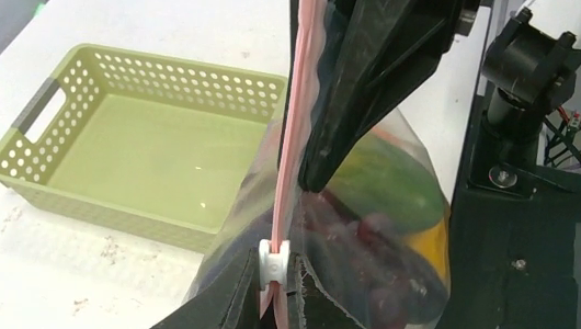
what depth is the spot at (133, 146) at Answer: approx. 615 mm
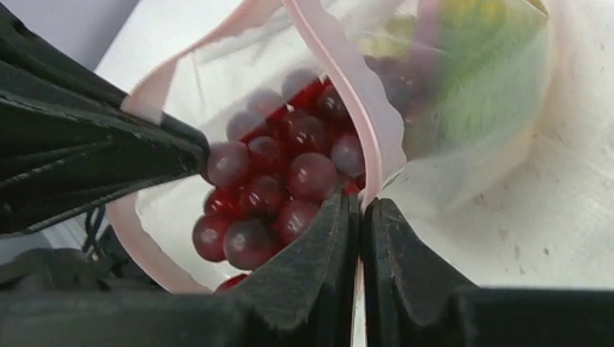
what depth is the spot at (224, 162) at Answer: approx. 213 mm
